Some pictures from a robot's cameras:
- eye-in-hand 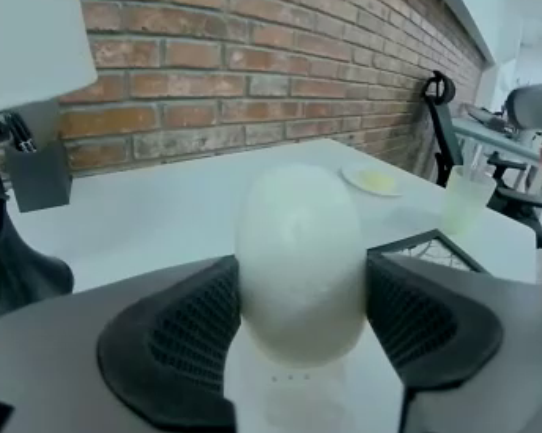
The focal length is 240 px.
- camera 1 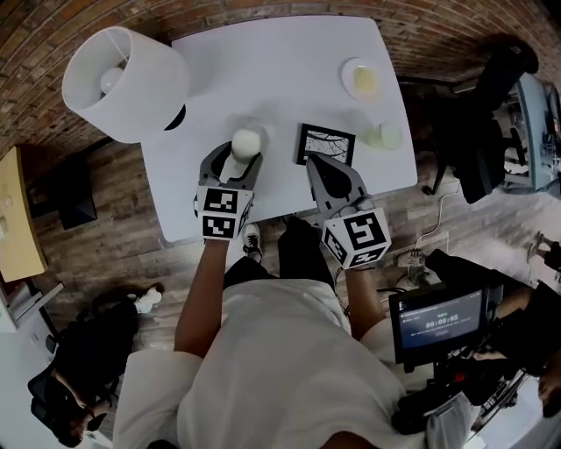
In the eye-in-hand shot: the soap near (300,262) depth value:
8 centimetres.
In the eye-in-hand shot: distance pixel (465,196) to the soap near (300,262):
35 centimetres.
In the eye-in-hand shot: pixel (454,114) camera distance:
150 centimetres.
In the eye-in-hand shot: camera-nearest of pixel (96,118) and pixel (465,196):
Pixel (465,196).
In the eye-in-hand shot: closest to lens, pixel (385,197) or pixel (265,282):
Pixel (265,282).
